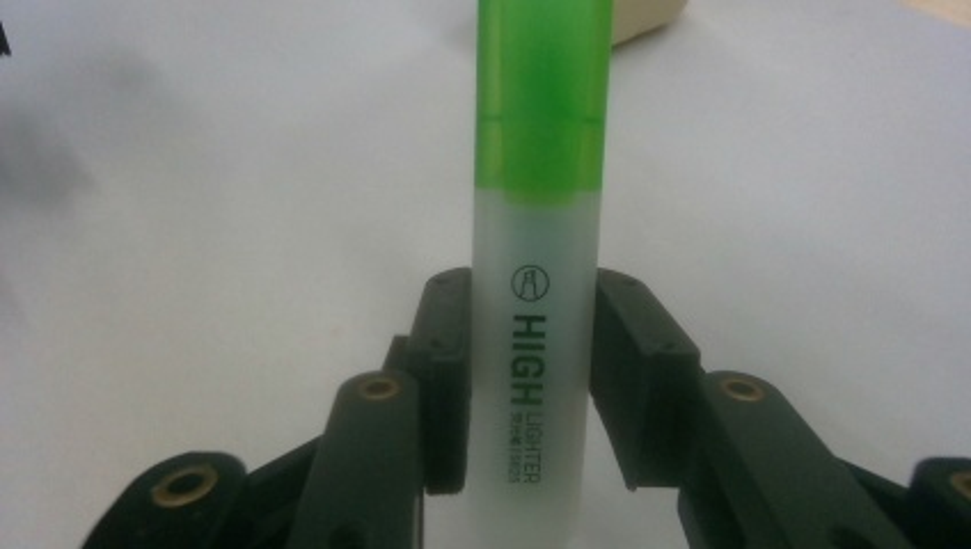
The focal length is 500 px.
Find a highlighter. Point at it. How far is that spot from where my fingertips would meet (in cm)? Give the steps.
Where the fingertips would meet: pixel (524, 303), depth ≈ 11.2 cm
Highlighter: pixel (543, 37), depth ≈ 7.5 cm
Ahead = object depth - fingertip depth = 7.5 - 11.2 = -3.7 cm
Right of the fingertips ≈ 0.0 cm
Down from the fingertips ≈ -4.2 cm
Distance = √(ahead² + right² + down²) = √((-3.7)² + 0.0² + (-4.2)²) = 5.6 cm
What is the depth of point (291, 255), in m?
0.212
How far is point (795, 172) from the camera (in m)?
0.213
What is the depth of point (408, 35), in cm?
28.0
